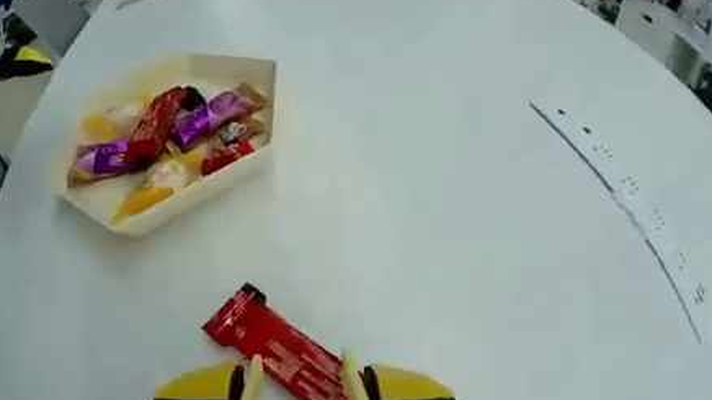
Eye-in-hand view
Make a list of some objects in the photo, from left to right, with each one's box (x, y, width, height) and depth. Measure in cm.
- purple wrapped candy: [67, 139, 70, 47]; 24.3 cm
- yellow wrapped candy: [82, 93, 70, 49]; 26.9 cm
- yellow wrapped candy: [113, 152, 85, 72]; 22.0 cm
- red candy bar: [126, 87, 60, 76]; 24.6 cm
- purple wrapped candy: [173, 90, 82, 62]; 26.3 cm
- red candy bar: [201, 139, 54, 37]; 24.4 cm

